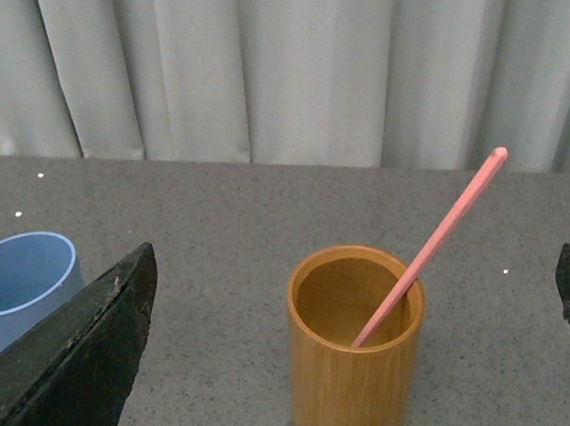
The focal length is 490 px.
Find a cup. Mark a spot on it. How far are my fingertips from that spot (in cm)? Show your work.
Where the fingertips would meet: at (345, 256), depth ~ 10.0 cm
Cup: at (351, 391), depth ~ 27.4 cm
Ahead = object depth - fingertip depth = 27.4 - 10.0 = 17.4 cm
Right of the fingertips ~ 1.7 cm
Down from the fingertips ~ 11.6 cm
Distance = sqrt(ahead**2 + right**2 + down**2) = sqrt(17.4**2 + 1.7**2 + 11.6**2) = 21.0 cm
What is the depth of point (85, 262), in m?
0.488
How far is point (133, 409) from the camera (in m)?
0.358
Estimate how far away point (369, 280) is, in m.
0.329
